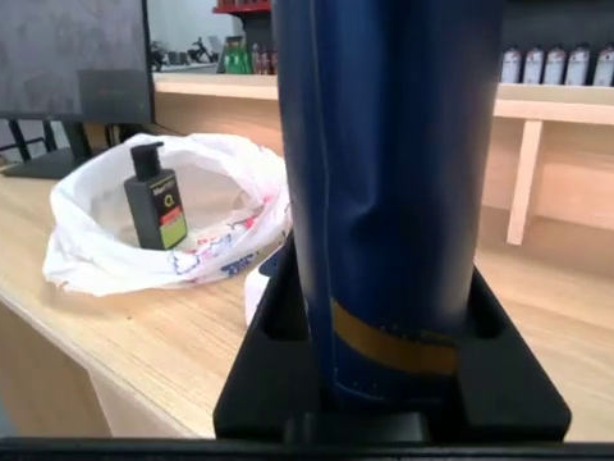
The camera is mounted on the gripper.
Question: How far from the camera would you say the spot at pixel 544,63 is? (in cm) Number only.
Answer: 162.1

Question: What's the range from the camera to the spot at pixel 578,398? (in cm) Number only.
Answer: 29.9

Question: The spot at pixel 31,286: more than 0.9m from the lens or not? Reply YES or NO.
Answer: NO.

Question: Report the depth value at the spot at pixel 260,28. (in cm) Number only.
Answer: 230.0

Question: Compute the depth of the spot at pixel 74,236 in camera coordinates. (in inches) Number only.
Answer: 20.2

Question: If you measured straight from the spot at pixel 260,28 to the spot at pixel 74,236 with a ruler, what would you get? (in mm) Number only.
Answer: 2102

